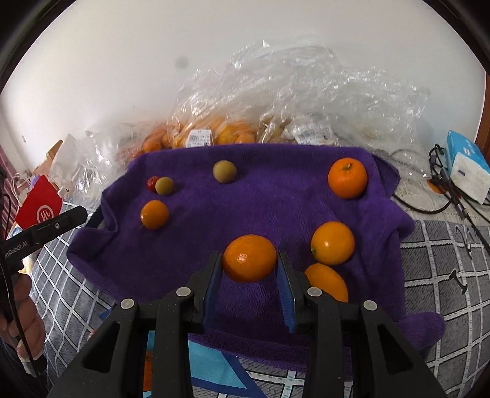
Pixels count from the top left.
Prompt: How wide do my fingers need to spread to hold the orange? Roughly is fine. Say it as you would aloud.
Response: Three centimetres

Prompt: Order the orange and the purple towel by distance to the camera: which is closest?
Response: The orange

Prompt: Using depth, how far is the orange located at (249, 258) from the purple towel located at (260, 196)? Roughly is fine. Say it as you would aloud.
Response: Eleven centimetres

